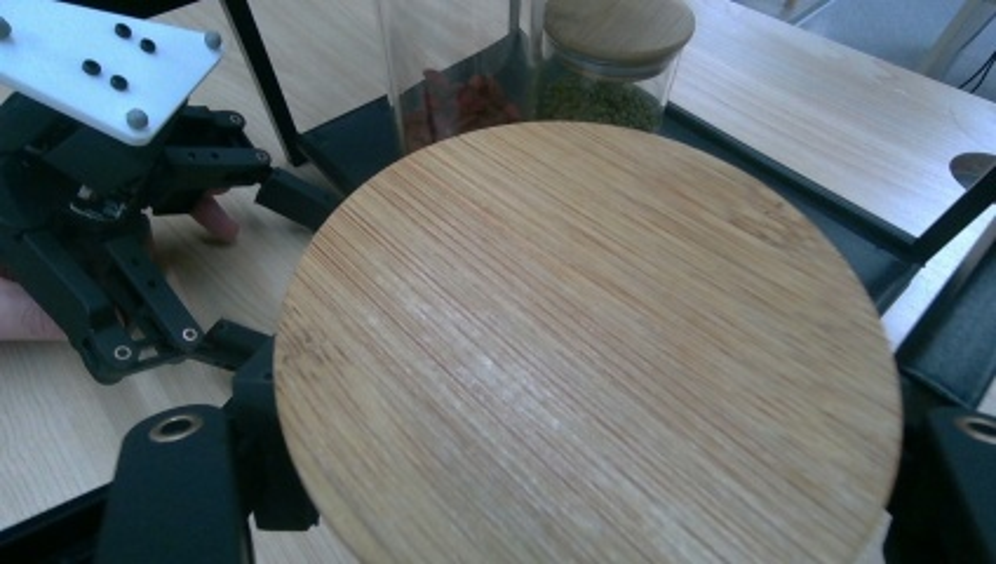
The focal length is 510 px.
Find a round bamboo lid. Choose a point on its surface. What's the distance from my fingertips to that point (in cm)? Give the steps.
Where the fingertips would meet: pixel (537, 311), depth ≈ 11.2 cm
Round bamboo lid: pixel (588, 353), depth ≈ 6.6 cm
Ahead = object depth - fingertip depth = 6.6 - 11.2 = -4.6 cm
Right of the fingertips ≈ 0.3 cm
Down from the fingertips ≈ 0.3 cm
Straight-line distance = sqrt(ahead^2 + right^2 + down^2) = sqrt((-4.6)^2 + 0.3^2 + 0.3^2) = 4.6 cm
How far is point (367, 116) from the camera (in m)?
0.32
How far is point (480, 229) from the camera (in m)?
0.08
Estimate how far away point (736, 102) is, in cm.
35.5
